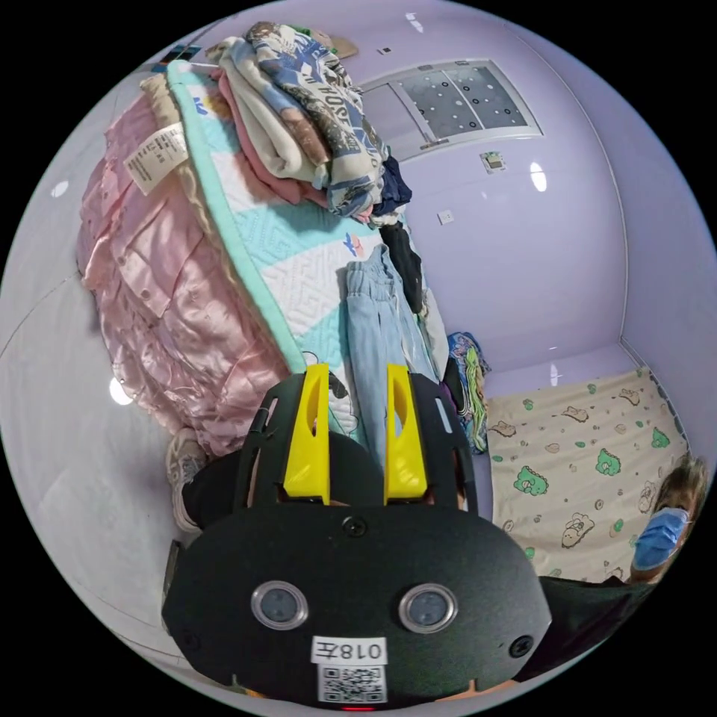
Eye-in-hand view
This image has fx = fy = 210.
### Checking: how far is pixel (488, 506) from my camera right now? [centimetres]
108.8 cm.

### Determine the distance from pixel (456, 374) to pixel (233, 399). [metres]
1.172 m.

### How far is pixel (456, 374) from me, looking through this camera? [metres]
1.158 m.

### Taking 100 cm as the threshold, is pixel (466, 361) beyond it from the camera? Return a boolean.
True

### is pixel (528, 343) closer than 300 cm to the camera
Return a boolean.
True

